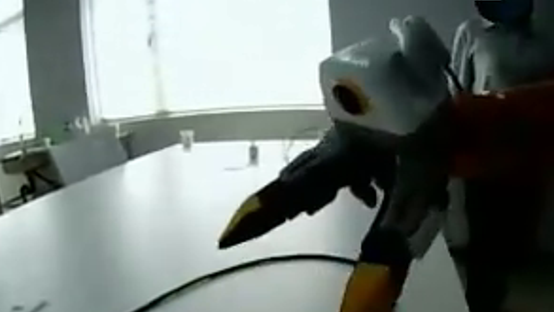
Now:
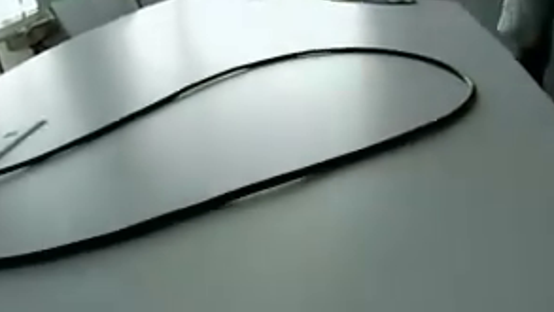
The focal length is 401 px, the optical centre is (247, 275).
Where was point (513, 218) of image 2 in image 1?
out of view
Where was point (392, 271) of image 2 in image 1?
out of view
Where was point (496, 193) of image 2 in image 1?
out of view
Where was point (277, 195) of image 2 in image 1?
out of view
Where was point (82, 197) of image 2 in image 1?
out of view
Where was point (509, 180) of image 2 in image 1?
out of view
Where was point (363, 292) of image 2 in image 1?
out of view
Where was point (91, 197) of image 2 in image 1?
out of view
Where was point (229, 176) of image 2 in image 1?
out of view
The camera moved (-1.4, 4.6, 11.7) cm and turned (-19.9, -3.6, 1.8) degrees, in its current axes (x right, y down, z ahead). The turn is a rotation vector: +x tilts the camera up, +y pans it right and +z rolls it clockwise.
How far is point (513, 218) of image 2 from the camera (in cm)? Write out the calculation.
In image 1: out of view, so can't triangulate
Estimated depth ≈ 19.2 cm
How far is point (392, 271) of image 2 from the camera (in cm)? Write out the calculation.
In image 1: out of view, so can't triangulate
Estimated depth ≈ 17.9 cm
